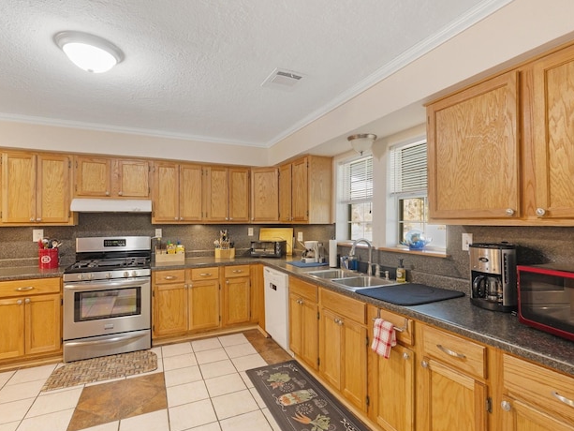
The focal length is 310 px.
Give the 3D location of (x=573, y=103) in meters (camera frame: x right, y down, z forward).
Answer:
(1.25, -0.49, 1.37)

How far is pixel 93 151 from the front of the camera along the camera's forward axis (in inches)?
138

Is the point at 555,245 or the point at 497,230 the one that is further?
the point at 497,230

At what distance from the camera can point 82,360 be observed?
3179mm

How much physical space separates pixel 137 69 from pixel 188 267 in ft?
7.12

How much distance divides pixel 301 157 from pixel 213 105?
1249 mm

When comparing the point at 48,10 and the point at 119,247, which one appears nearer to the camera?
the point at 48,10

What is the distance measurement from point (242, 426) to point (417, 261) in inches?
70.7

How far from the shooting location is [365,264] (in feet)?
10.3

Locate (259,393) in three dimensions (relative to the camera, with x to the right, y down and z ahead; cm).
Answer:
(-22, 146, 256)

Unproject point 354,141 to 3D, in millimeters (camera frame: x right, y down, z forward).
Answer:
(597, -659, 2780)

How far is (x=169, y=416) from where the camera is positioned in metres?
2.26

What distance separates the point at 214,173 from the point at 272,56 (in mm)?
2320

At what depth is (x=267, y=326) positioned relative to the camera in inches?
147

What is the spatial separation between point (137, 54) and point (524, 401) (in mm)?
2771

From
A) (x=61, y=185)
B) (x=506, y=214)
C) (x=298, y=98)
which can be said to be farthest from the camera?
(x=61, y=185)

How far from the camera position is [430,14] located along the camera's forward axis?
1.68 meters

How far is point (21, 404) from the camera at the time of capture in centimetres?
242

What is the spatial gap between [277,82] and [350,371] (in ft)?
7.38

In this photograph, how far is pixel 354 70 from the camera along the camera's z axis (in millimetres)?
2292

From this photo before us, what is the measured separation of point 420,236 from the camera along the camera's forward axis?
268 cm

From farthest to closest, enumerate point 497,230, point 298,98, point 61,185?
point 61,185
point 298,98
point 497,230

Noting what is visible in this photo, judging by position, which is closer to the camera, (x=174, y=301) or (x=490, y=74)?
(x=490, y=74)
